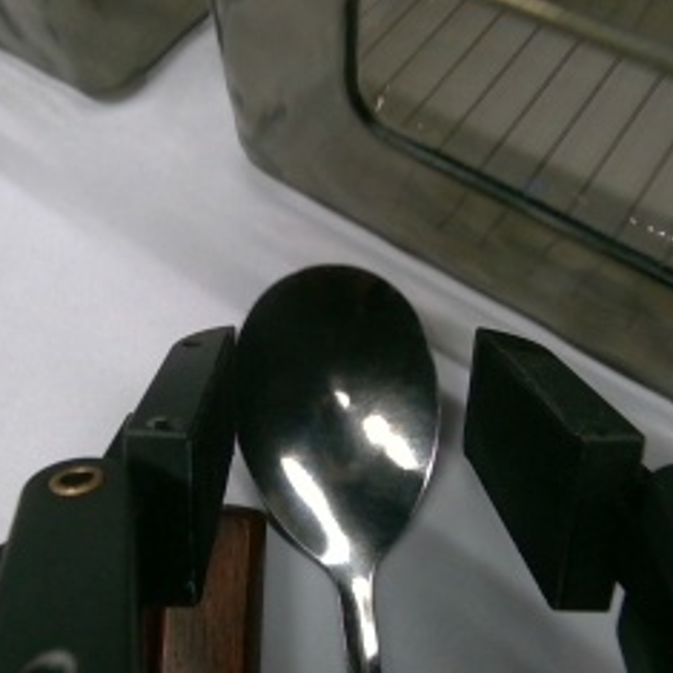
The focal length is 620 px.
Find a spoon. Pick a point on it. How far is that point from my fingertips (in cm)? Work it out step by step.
Where the fingertips would meet: at (340, 365), depth: about 11.2 cm
Spoon: at (336, 368), depth: about 9.0 cm
Forward = object depth - fingertip depth = 9.0 - 11.2 = -2.2 cm
Right of the fingertips: about -0.2 cm
Down from the fingertips: about -0.1 cm
Straight-line distance = sqrt(forward^2 + right^2 + down^2) = sqrt((-2.2)^2 + (-0.2)^2 + (-0.1)^2) = 2.2 cm
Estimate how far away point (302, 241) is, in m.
0.14
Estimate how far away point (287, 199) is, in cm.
14.1
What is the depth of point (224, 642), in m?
0.10
